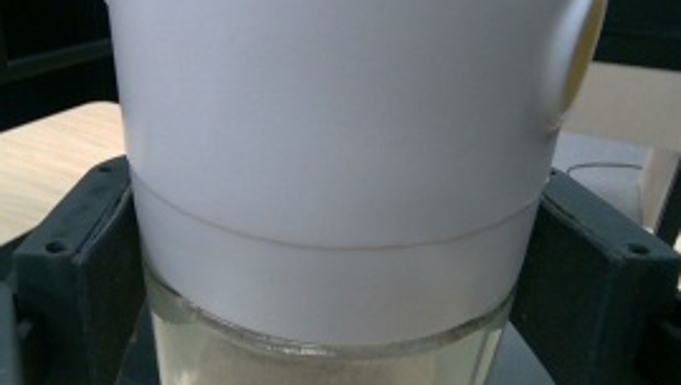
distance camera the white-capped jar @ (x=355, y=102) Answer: Its depth is about 51 millimetres.
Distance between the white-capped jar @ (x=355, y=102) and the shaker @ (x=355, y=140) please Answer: That's roughly 4 millimetres.
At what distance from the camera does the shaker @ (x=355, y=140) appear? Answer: The depth is 53 millimetres.
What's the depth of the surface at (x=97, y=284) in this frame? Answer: About 70 millimetres from the camera.
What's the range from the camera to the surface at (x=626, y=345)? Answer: It's 79 millimetres away.
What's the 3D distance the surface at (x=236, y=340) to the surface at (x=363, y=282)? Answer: About 18 millimetres.
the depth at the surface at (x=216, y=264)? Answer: Approximately 64 millimetres.
